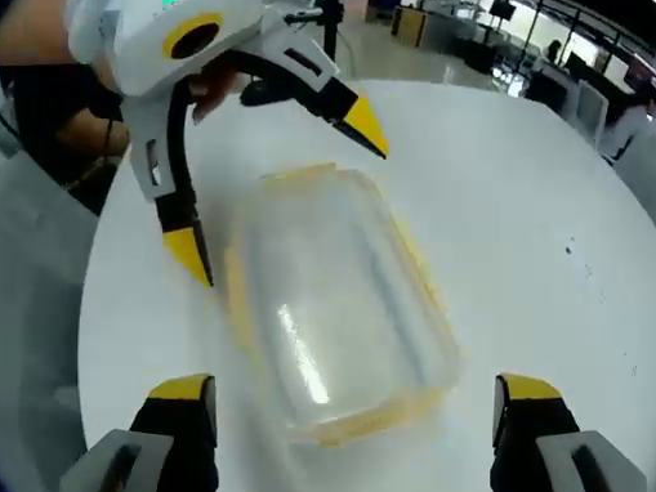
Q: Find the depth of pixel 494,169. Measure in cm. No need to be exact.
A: 35cm
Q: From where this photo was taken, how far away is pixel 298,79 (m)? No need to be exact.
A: 0.14m
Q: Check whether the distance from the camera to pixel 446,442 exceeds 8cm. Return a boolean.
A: true
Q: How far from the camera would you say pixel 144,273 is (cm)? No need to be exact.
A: 23cm
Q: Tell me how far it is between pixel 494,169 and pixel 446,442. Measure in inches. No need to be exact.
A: 15in
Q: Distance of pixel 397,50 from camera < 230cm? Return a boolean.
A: false
